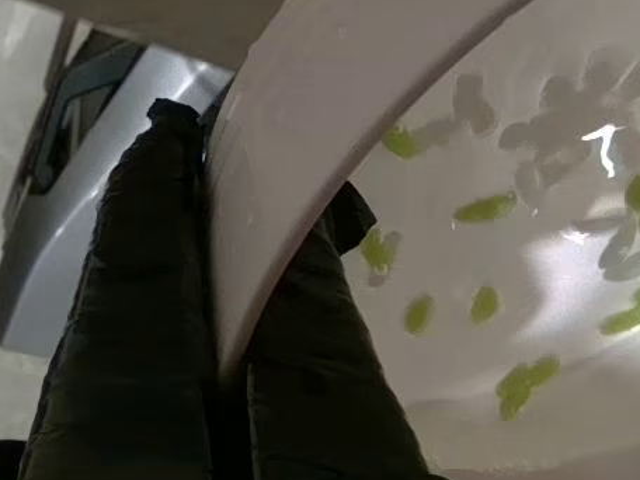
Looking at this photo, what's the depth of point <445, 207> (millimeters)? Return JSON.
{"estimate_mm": 168}
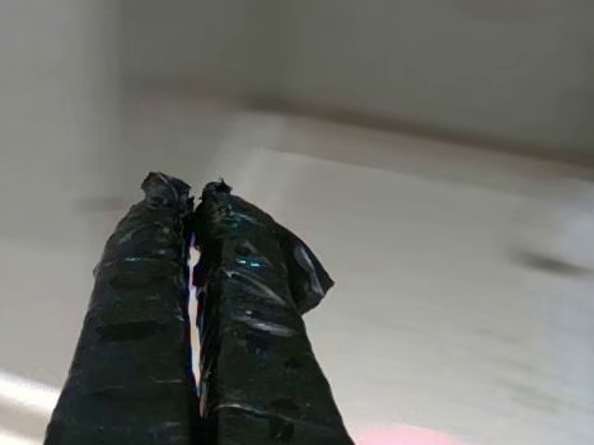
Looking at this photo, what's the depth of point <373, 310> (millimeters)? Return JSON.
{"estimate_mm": 647}
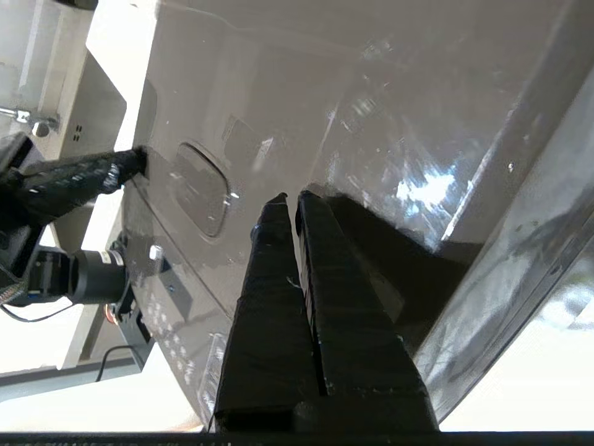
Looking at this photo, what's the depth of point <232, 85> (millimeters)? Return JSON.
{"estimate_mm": 201}
